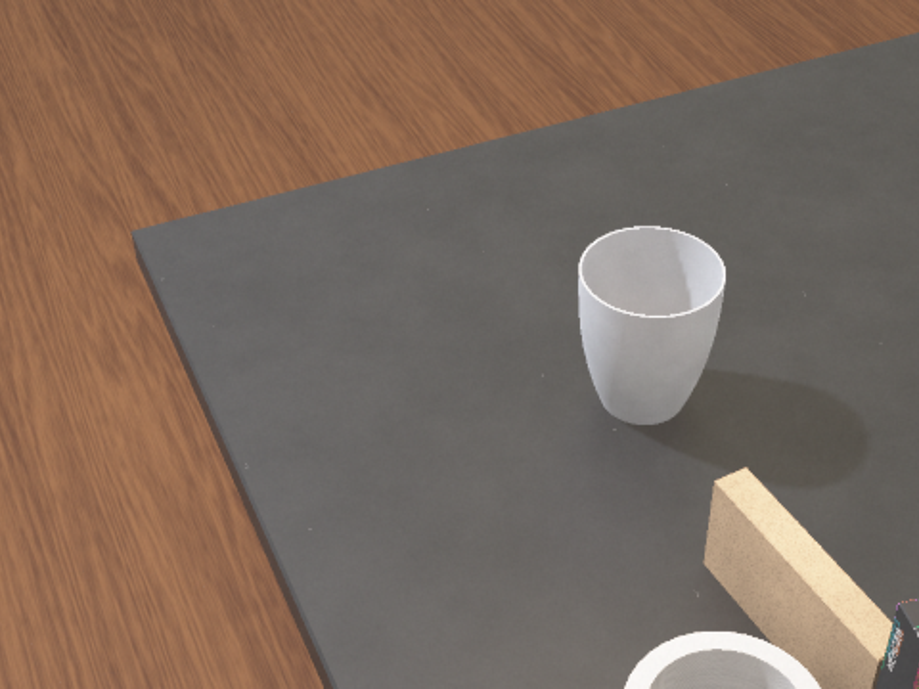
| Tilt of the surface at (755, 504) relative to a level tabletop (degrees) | 1° |
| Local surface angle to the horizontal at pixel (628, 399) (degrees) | 76° |
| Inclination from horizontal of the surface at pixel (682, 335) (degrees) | 88° |
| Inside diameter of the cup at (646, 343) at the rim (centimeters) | 8.2 cm |
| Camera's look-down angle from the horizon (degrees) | 41° |
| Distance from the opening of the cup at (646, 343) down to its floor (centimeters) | 9.5 cm |
